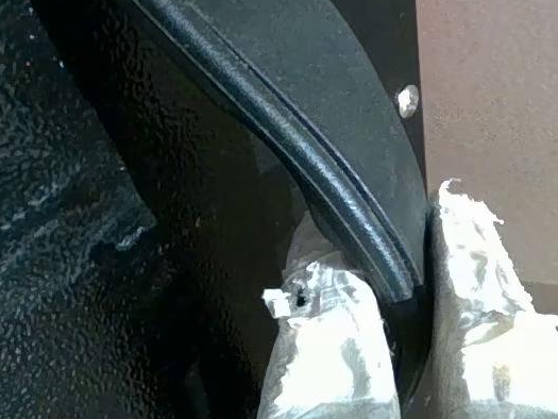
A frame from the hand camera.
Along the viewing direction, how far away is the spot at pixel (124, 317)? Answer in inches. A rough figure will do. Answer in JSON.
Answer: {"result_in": 5}
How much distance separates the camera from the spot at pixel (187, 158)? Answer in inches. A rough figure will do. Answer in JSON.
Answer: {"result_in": 5}
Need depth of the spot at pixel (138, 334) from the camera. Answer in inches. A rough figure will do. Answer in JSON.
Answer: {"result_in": 5}
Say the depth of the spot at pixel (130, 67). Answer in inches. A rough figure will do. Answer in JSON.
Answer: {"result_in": 5}
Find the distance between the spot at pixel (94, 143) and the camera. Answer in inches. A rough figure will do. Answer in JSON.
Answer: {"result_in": 5}
